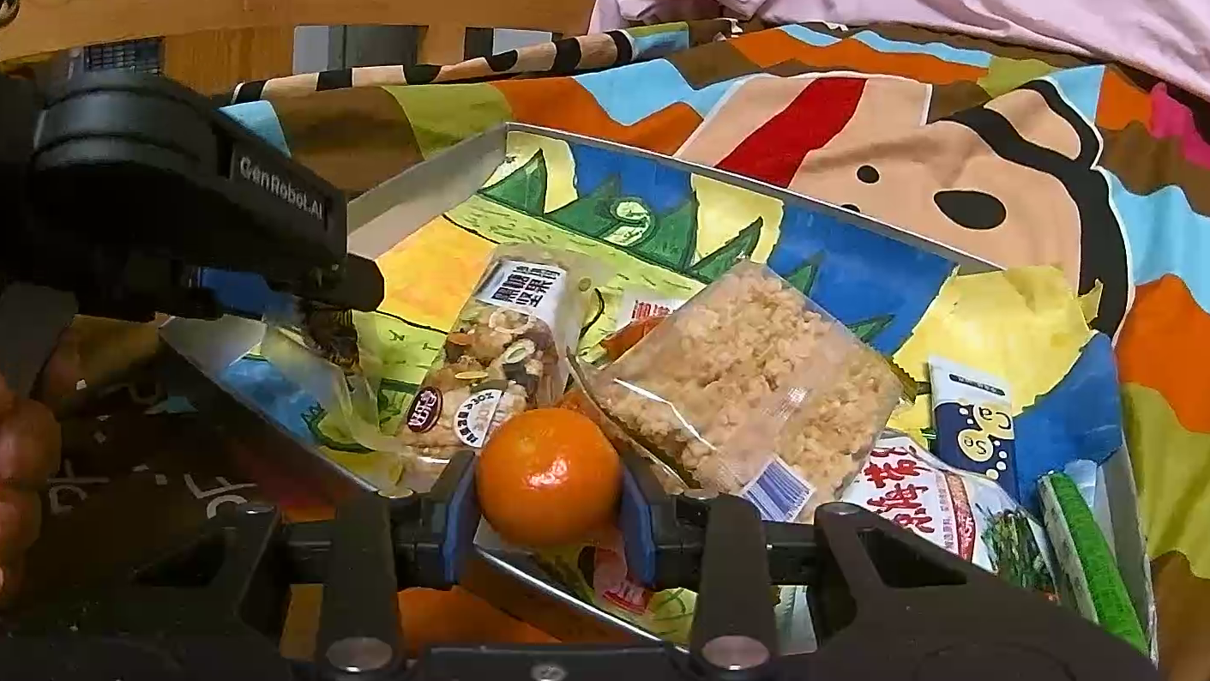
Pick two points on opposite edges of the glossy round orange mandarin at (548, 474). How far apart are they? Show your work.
True size ≈ 2.8 cm
Opposite edges: (540, 408), (557, 545)
Size in pixels = √((557 − 540)² + (545 − 408)²) = 138 px
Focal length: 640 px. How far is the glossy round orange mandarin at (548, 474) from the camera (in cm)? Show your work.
Depth = focal length × true size ÷ size in pixels = 640 × 2.8 ÷ 138 = 13.0 cm
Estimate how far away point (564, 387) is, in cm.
21.4
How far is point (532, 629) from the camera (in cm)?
15.4
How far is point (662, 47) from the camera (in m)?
0.578
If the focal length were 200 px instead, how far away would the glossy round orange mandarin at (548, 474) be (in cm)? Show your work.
Depth = focal length × true size ÷ size in pixels = 200 × 2.8 ÷ 138 = 4.1 cm
